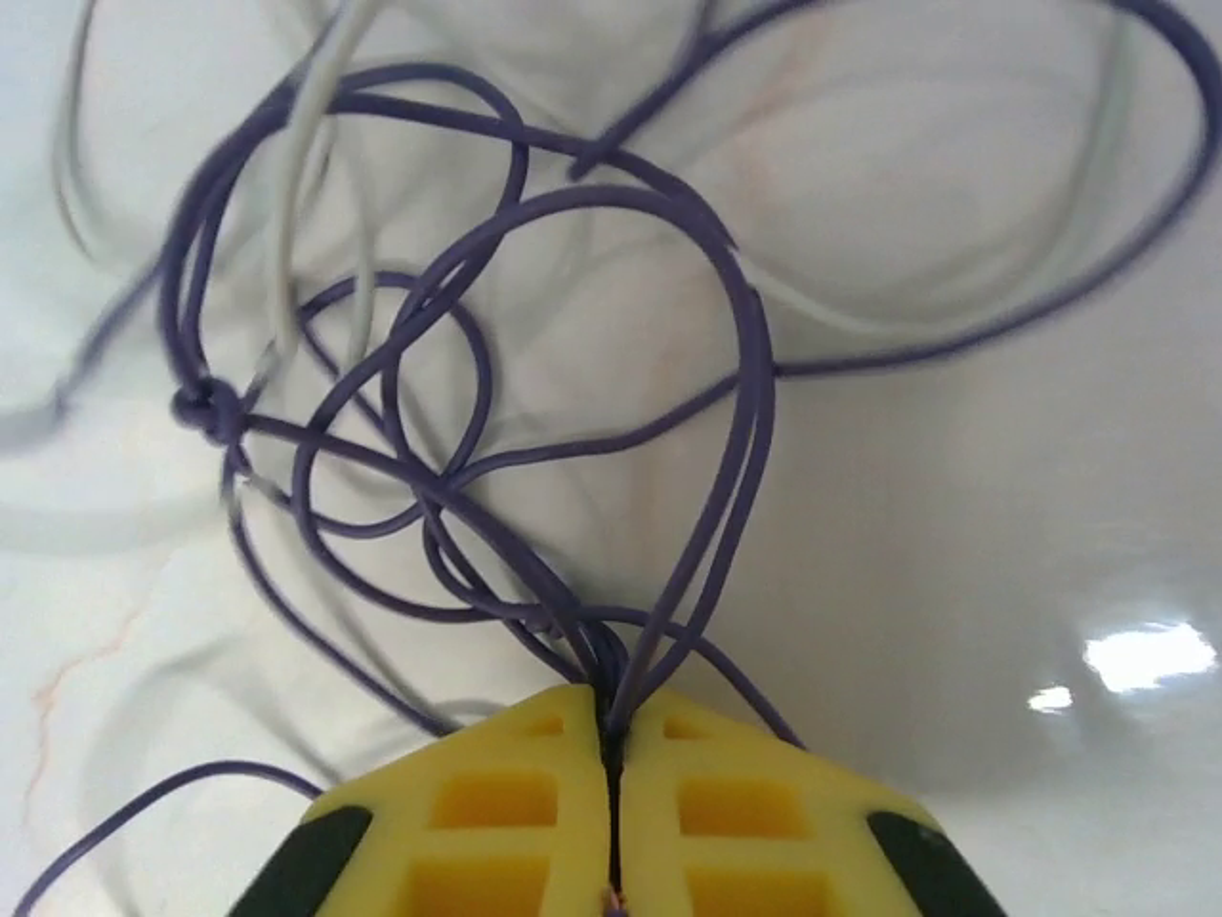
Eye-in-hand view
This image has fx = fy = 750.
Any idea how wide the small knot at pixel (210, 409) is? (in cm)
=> approximately 1.0 cm
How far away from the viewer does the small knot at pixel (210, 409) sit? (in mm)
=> approximately 103 mm
